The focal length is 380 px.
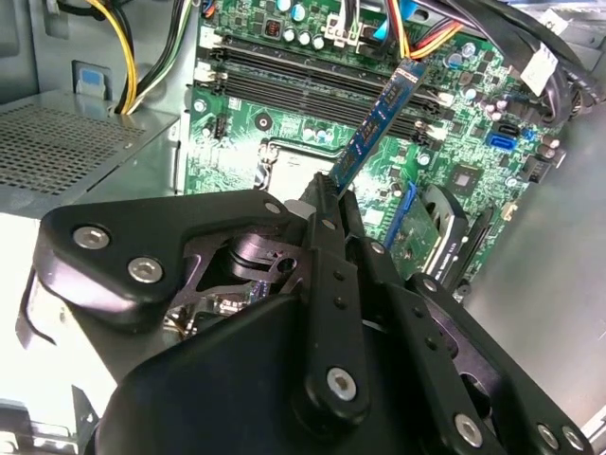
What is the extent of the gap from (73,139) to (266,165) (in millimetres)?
119

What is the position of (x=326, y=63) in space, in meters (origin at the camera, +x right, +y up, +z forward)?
(0.015, 0.097, 0.224)

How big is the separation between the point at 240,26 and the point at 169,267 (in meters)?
0.20

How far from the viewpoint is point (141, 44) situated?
0.24 meters

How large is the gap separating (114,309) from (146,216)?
25 mm

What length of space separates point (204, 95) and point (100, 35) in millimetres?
76

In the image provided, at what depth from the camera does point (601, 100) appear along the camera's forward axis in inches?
7.61

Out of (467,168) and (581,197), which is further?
(467,168)

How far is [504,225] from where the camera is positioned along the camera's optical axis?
0.934ft

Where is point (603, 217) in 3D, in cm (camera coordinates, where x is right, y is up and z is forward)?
(16.8, 0.4, 20.7)

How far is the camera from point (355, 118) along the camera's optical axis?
0.808ft

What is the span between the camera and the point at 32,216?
135mm

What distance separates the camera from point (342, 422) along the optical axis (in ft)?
0.20

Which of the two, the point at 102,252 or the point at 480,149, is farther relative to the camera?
the point at 480,149

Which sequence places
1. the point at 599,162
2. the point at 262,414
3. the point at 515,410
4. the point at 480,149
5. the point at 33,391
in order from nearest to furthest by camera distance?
the point at 262,414, the point at 515,410, the point at 33,391, the point at 599,162, the point at 480,149

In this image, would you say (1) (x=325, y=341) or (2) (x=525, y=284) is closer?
(1) (x=325, y=341)

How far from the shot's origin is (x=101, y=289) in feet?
0.22

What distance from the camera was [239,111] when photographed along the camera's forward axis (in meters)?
0.25

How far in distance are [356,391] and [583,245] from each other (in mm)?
217

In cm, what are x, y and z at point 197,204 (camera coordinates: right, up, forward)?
(-2.8, 0.5, 9.9)

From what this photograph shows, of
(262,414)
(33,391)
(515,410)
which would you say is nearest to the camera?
(262,414)

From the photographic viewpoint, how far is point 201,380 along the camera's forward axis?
6.2cm

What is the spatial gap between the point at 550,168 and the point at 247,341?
0.859 ft
